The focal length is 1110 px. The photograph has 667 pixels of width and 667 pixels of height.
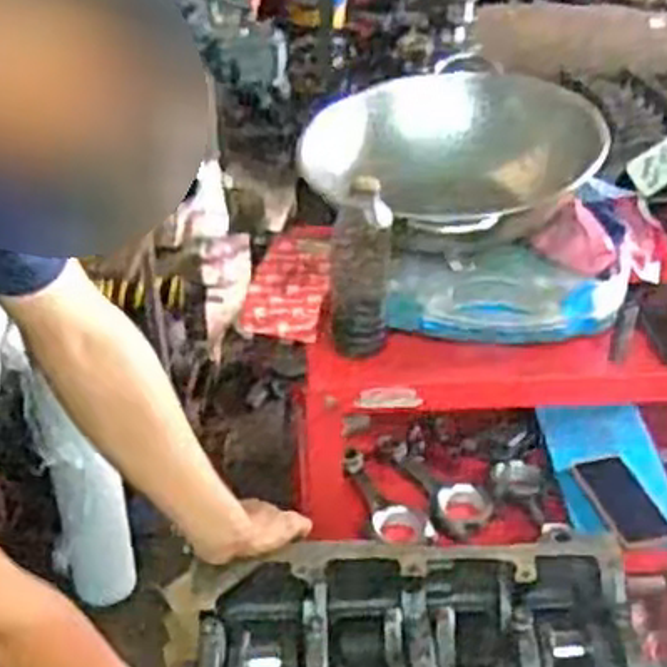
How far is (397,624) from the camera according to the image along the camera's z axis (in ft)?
3.48

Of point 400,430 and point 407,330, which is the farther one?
point 400,430

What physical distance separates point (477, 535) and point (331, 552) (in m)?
0.45

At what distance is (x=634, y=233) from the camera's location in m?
1.36

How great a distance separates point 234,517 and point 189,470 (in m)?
0.07

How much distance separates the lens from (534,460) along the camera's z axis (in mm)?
1589

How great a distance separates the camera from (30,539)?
6.492ft

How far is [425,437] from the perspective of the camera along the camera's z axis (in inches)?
66.33

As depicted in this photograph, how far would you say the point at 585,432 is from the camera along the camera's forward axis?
1600mm

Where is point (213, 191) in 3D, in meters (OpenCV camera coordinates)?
(-0.246, -0.287, 2.353)

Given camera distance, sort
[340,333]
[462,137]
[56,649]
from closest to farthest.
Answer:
1. [56,649]
2. [340,333]
3. [462,137]

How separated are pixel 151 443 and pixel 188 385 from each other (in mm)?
1147

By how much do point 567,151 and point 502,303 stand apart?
20.7 cm

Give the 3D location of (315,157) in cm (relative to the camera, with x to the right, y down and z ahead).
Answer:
(-2.0, -20.4, 134.5)

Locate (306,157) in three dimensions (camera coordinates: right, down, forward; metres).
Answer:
(-0.030, -0.204, 1.347)

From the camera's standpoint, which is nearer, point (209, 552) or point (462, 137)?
point (209, 552)

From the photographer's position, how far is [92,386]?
101.7 centimetres

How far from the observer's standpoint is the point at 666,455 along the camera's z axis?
1.64 m

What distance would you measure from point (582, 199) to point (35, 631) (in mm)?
820

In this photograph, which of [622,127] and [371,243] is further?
[622,127]

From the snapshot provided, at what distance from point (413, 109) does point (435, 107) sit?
0.03 m

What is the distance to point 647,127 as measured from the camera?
5.598ft

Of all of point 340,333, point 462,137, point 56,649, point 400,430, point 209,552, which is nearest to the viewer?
point 56,649
